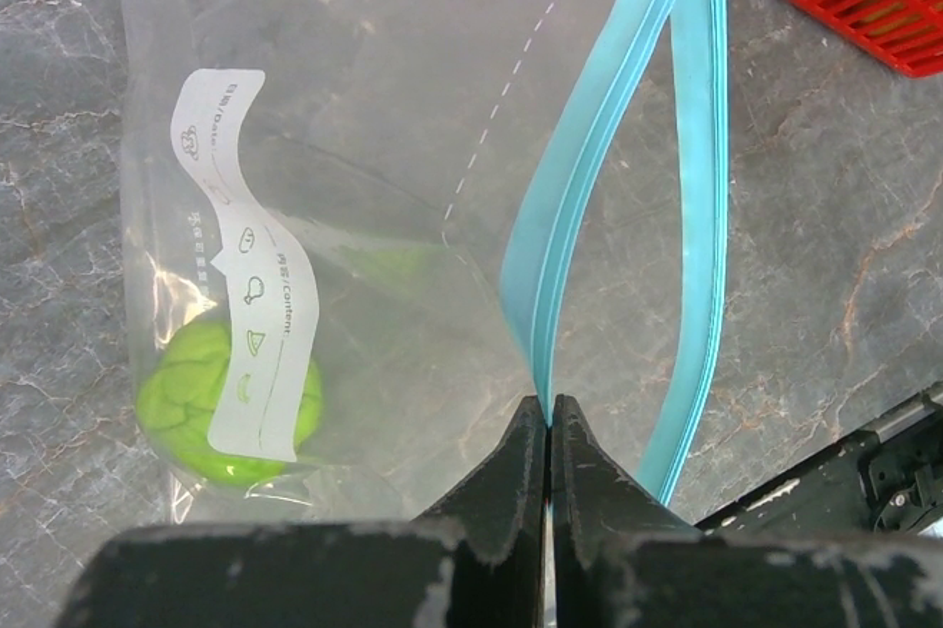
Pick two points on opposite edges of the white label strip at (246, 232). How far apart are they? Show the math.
Physical size ≈ 18.7 cm
Edges: (226, 70), (274, 458)
Size in pixels = √((274 - 226)² + (458 - 70)²) = 391 px
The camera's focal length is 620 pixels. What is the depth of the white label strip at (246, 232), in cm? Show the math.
Distance = focal length · physical size / size in pixels = 620 · 18.7 / 391 = 29.7 cm
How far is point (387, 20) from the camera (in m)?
0.323
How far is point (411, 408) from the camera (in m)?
0.326
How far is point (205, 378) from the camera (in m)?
0.282
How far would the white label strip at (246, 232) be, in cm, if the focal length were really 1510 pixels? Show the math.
Distance = focal length · physical size / size in pixels = 1510 · 18.7 / 391 = 72.2 cm
